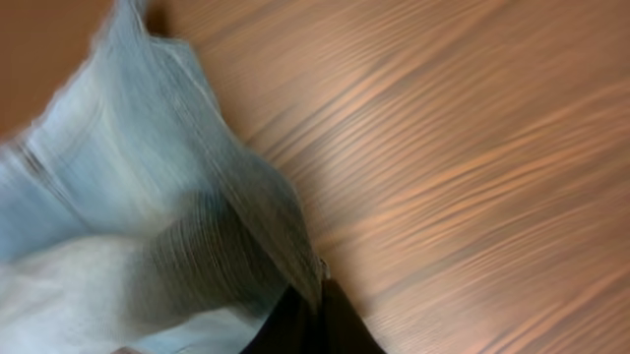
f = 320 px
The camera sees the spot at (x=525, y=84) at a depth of 29.7 centimetres.
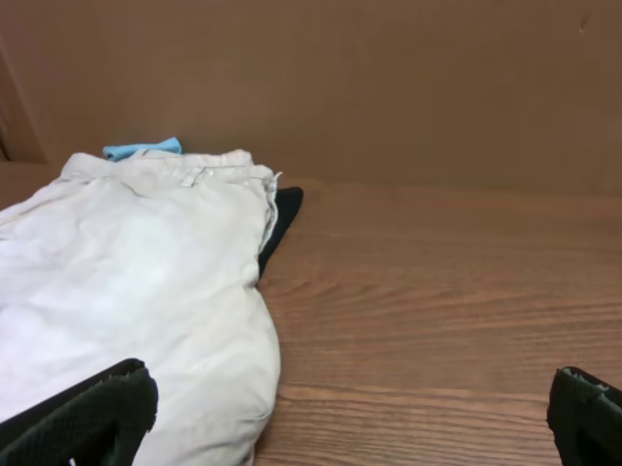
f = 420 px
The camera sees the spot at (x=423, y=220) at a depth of 50.9 centimetres.
